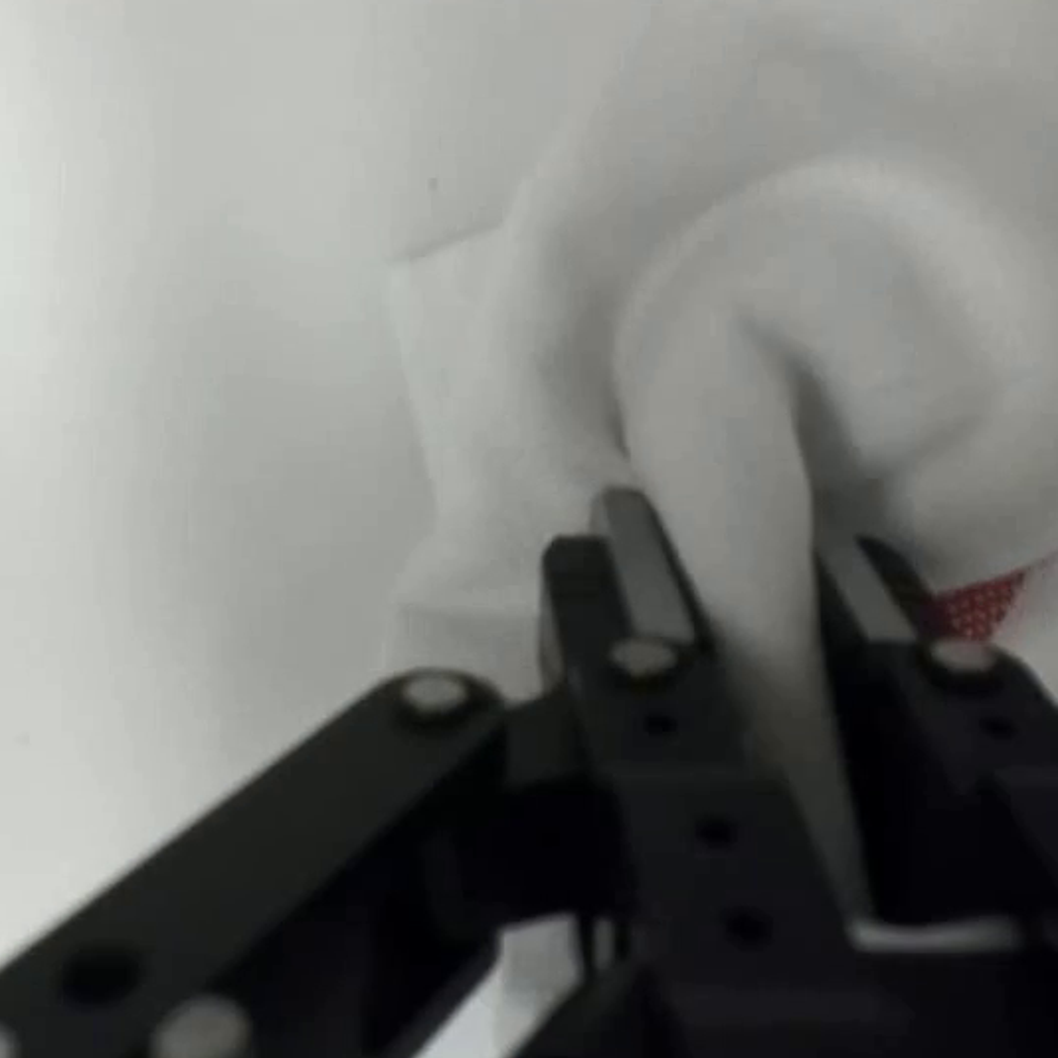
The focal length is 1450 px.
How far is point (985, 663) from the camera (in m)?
0.129
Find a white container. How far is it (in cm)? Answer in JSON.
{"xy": [32, 32], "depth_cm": 19.8}
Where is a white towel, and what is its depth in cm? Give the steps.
Pixel: (884, 269)
Edges: (568, 126), (1032, 562)
Size in pixels = √((1032 - 568)² + (562 - 126)²) = 637 px
True size ≈ 6.9 cm
Distance from the camera = focal length × true size / size in pixels = 1450 × 6.9 / 637 = 15.7 cm
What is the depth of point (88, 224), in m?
0.205
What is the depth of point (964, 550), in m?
0.159
